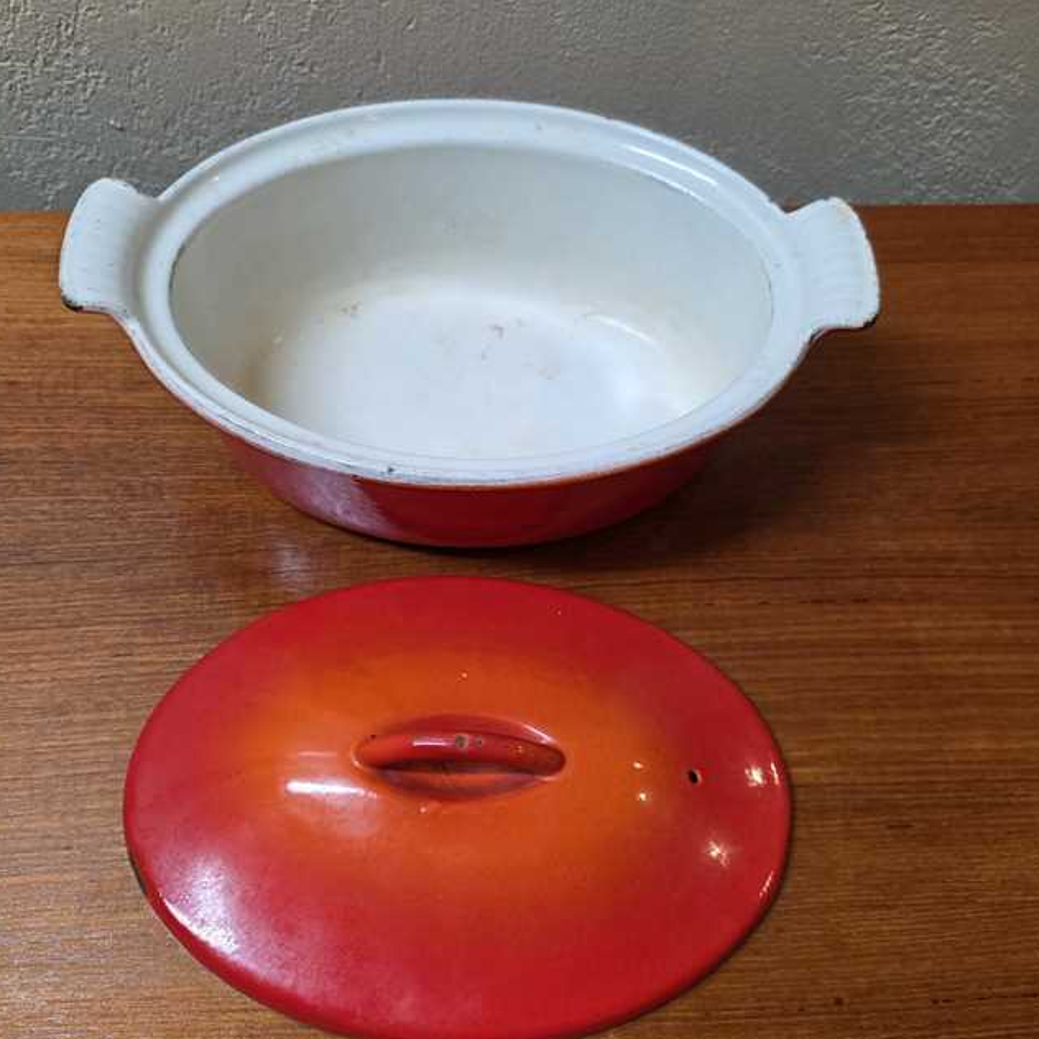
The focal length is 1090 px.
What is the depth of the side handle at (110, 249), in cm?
45.7
